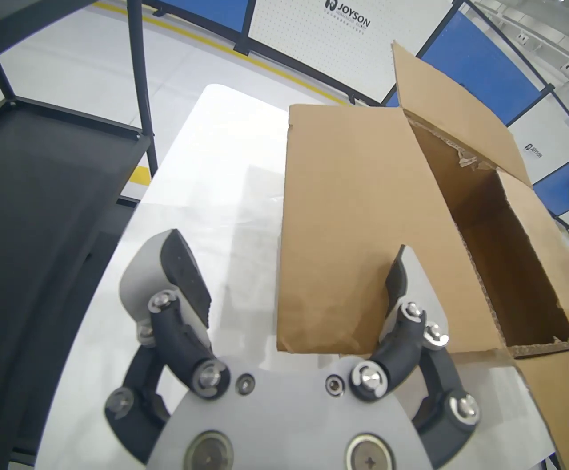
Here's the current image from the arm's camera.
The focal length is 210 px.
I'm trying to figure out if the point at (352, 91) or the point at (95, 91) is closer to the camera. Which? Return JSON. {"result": "point at (95, 91)"}
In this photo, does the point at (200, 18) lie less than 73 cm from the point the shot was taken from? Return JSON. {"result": false}
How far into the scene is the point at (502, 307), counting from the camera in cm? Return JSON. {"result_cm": 30.9}
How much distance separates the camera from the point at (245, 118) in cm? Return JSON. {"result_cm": 37.3}
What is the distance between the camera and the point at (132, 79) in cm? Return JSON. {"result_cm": 119.3}
